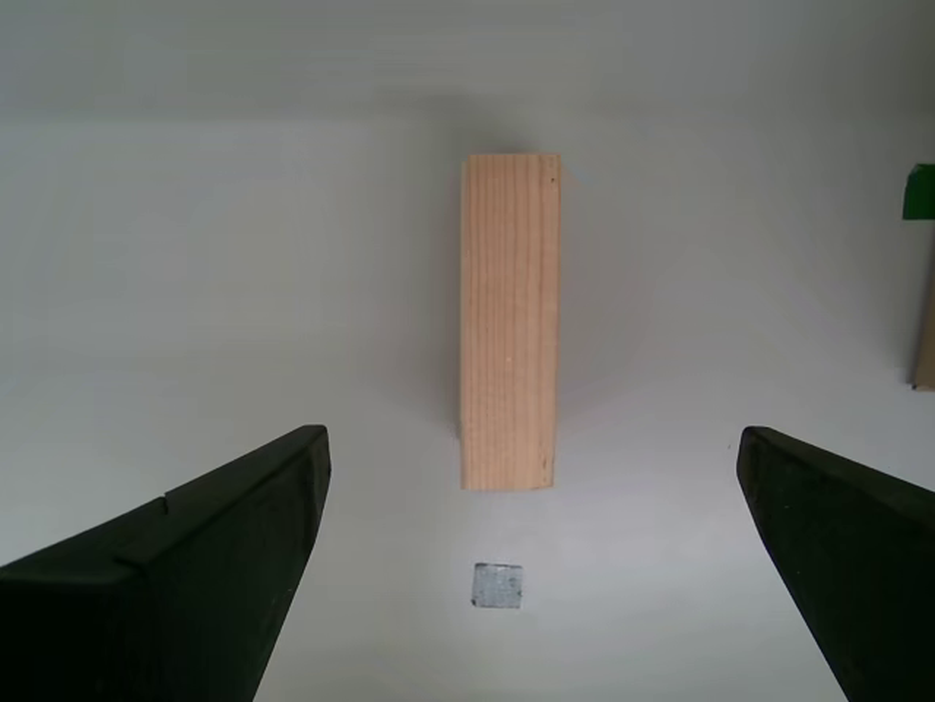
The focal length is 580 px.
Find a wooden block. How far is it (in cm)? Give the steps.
Pixel: (512, 193)
Endpoints: (508, 489), (511, 156)
Apparent size = √((511 - 508)² + (489 - 156)²) = 333 px
True size ≈ 12.2 cm
Distance from the camera = focal length × true size / apparent size = 580 × 12.2 / 333 = 21.2 cm
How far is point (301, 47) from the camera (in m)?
0.25
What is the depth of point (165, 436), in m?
0.28
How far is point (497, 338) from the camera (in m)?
0.21
